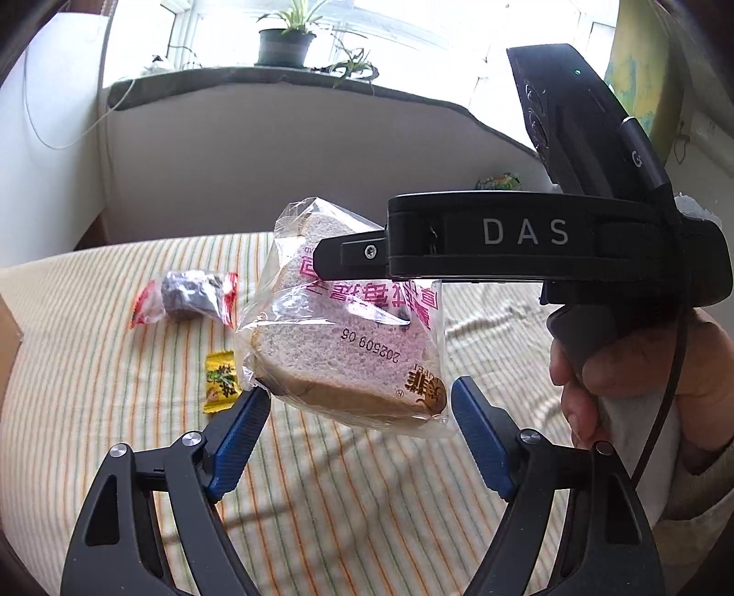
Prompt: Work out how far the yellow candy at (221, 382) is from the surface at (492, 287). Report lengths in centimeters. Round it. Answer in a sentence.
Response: The surface at (492, 287) lies at a distance from the yellow candy at (221, 382) of about 29 cm.

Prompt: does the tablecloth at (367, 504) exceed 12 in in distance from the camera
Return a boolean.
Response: False

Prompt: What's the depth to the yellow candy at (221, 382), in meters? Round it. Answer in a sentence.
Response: The estimated depth of the yellow candy at (221, 382) from the camera is 0.15 m.

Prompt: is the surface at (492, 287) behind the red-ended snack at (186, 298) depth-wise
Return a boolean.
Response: True

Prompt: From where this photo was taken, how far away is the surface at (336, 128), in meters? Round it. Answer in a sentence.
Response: The camera is separated from the surface at (336, 128) by 0.56 m.

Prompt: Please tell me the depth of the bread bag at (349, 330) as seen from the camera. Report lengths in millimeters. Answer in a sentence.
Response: From the viewpoint of this photo, the bread bag at (349, 330) is 108 mm away.

